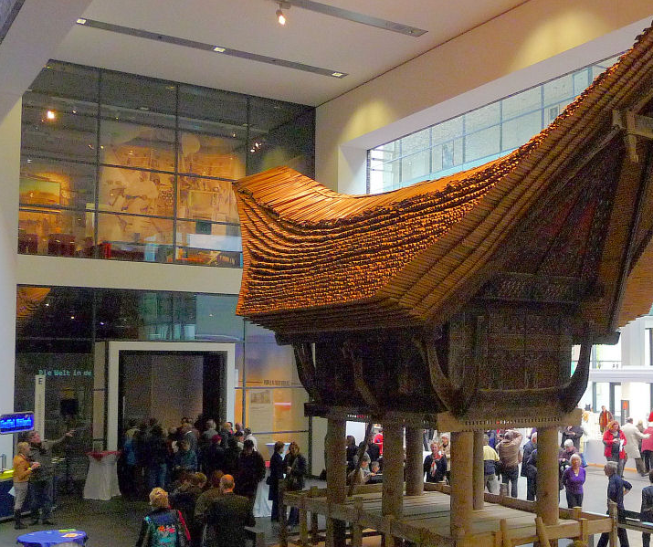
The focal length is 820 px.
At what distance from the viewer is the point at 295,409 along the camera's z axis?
65.0 ft

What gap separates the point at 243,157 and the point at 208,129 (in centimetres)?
103

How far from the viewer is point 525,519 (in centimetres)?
884

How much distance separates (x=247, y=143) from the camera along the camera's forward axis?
1960 centimetres

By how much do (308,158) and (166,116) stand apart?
341 centimetres

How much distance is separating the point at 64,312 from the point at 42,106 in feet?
14.2

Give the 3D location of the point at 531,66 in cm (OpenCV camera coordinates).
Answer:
(324, -328, 1300)

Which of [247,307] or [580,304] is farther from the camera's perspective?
[247,307]

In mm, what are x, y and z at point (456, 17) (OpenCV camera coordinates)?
(2218, -4360, 14097)

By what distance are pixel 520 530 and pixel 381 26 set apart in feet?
31.6

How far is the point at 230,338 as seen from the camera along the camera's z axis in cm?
1903

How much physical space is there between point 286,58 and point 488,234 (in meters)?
10.9

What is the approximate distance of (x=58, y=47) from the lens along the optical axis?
16.8m

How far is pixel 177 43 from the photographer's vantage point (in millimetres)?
16145

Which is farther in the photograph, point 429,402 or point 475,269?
point 429,402

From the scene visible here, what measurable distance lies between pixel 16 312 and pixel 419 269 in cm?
1155

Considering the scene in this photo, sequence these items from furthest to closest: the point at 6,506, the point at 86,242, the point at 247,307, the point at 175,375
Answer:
the point at 175,375 > the point at 86,242 > the point at 6,506 > the point at 247,307

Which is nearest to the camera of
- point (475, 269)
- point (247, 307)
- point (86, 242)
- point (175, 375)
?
point (475, 269)

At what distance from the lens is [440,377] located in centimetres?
784

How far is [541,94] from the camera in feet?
77.5

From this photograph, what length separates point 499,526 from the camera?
8286 millimetres

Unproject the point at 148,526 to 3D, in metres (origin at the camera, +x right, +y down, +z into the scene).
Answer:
(-1.62, 2.31, 7.51)

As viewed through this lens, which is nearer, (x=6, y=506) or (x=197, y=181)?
(x=6, y=506)
